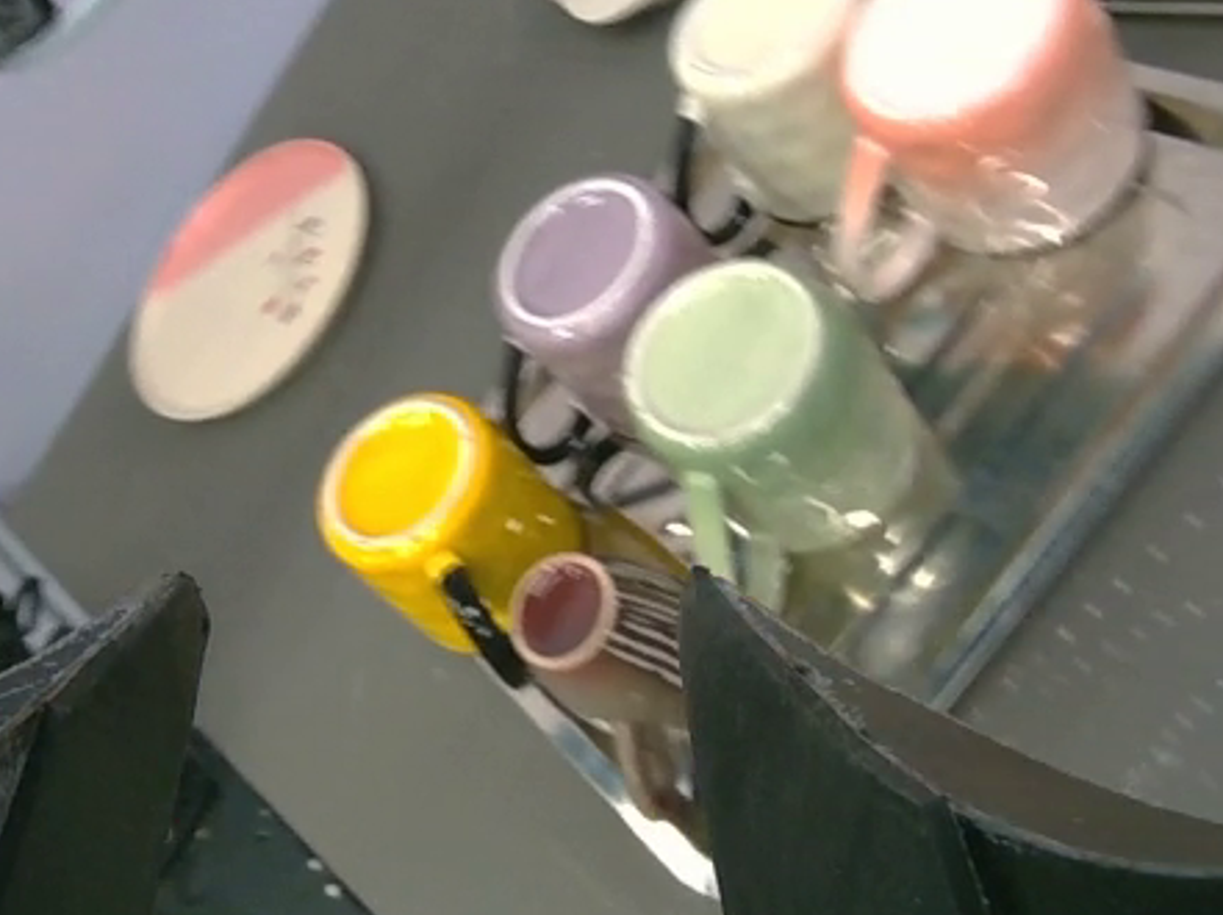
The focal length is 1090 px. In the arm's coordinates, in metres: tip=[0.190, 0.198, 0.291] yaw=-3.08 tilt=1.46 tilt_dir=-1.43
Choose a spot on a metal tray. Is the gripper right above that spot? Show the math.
Metal tray: pixel (1052, 370)
Spot straight below the gripper: (949, 897)
Gap right in the image ≈ 0.078 m
Gap up in the image ≈ 0.174 m
Image right, in the arm's axes = (cos(yaw), sin(yaw)) = (cos(-3.08), sin(-3.08)) = (-0.998, -0.062)
Image up, in the arm's axes = (-sin(yaw), cos(yaw)) = (0.062, -0.998)
Move = gap right × image right + gap up × image up = 0.078 × (-0.998, -0.062) + 0.174 × (0.062, -0.998) = (-0.067, -0.178) m
New position = tip + move = (0.190, 0.198) + (-0.067, -0.178) = (0.123, 0.020) m
Distance to move = √((-0.067)² + (-0.178)²) = 0.190 m
Lined up (within 0.02 m)? 0.190 ≥ 0.02, so no
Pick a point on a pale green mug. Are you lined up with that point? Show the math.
Pale green mug: pixel (766, 400)
Spot straight below the gripper: (949, 897)
Gap right in the image ≈ -0.004 m
Gap up in the image ≈ 0.143 m
Image right, in the arm's axes = (cos(yaw), sin(yaw)) = (cos(-3.08), sin(-3.08)) = (-0.998, -0.062)
Image up, in the arm's axes = (-sin(yaw), cos(yaw)) = (0.062, -0.998)
Move = gap right × image right + gap up × image up = -0.004 × (-0.998, -0.062) + 0.143 × (0.062, -0.998) = (0.013, -0.142) m
New position = tip + move = (0.190, 0.198) + (0.013, -0.142) = (0.203, 0.056) m
Distance to move = √(0.013² + (-0.142)²) = 0.143 m
Lined up (within 0.02 m)? 0.143 ≥ 0.02, so no
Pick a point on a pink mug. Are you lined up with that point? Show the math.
Pink mug: pixel (996, 106)
Spot straight below the gripper: (949, 897)
Gap right in the image ≈ 0.089 m
Gap up in the image ≈ 0.220 m
Image right, in the arm's axes = (cos(yaw), sin(yaw)) = (cos(-3.08), sin(-3.08)) = (-0.998, -0.062)
Image up, in the arm's axes = (-sin(yaw), cos(yaw)) = (0.062, -0.998)
Move = gap right × image right + gap up × image up = 0.089 × (-0.998, -0.062) + 0.220 × (0.062, -0.998) = (-0.075, -0.225) m
New position = tip + move = (0.190, 0.198) + (-0.075, -0.225) = (0.115, -0.027) m
Distance to move = √((-0.075)² + (-0.225)²) = 0.237 m
Lined up (within 0.02 m)? 0.237 ≥ 0.02, so no
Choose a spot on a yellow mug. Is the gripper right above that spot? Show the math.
Yellow mug: pixel (434, 508)
Spot straight below the gripper: (949, 897)
Gap right in the image ≈ -0.138 m
Gap up in the image ≈ 0.144 m
Image right, in the arm's axes = (cos(yaw), sin(yaw)) = (cos(-3.08), sin(-3.08)) = (-0.998, -0.062)
Image up, in the arm's axes = (-sin(yaw), cos(yaw)) = (0.062, -0.998)
Move = gap right × image right + gap up × image up = -0.138 × (-0.998, -0.062) + 0.144 × (0.062, -0.998) = (0.147, -0.135) m
New position = tip + move = (0.190, 0.198) + (0.147, -0.135) = (0.337, 0.063) m
Distance to move = √(0.147² + (-0.135)²) = 0.200 m
Lined up (within 0.02 m)? 0.200 ≥ 0.02, so no
